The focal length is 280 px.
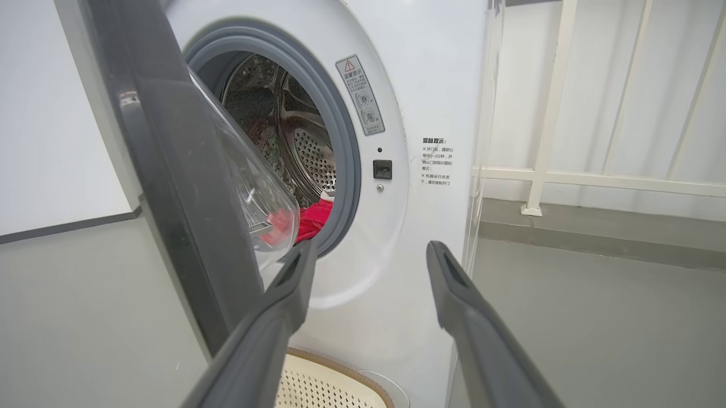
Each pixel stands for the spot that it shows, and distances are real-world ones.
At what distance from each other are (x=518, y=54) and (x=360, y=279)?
1.11 meters

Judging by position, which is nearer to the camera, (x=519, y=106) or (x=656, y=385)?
(x=656, y=385)

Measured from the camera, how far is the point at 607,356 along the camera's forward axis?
613 mm

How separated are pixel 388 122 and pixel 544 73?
105.3 cm

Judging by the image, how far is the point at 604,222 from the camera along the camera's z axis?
1030 millimetres

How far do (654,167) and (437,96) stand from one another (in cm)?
124.1

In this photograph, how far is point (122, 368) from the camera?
669 millimetres

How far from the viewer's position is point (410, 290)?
36.2 cm

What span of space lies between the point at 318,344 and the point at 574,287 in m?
0.80

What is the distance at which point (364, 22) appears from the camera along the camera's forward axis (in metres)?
0.26

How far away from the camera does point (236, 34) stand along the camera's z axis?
13.26 inches

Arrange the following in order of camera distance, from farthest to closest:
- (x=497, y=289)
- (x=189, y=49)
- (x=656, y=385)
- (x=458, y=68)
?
(x=497, y=289) → (x=656, y=385) → (x=189, y=49) → (x=458, y=68)

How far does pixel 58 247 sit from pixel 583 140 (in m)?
2.48

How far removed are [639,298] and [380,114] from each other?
968 millimetres

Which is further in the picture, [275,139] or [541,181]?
[541,181]

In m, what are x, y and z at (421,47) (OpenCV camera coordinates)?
(0.054, -0.161, 0.245)

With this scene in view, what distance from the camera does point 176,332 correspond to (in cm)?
77.3

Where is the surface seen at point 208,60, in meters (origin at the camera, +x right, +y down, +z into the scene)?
(-0.208, -0.228, 0.372)

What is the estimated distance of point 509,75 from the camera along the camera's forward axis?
1.05 metres

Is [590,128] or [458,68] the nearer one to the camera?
[458,68]

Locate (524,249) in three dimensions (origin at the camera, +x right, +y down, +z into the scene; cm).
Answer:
(61.7, 8.5, 104.0)

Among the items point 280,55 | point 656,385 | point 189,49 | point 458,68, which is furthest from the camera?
point 656,385

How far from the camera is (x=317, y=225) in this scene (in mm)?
501
